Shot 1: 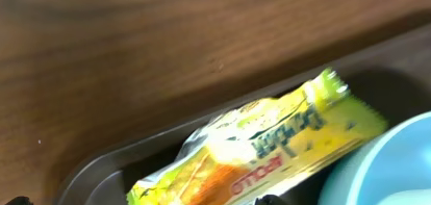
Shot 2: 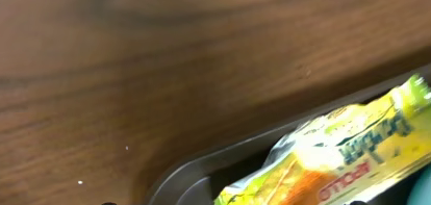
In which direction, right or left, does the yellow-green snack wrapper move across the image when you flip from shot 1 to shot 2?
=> right
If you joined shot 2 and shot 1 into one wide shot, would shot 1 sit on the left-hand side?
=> no
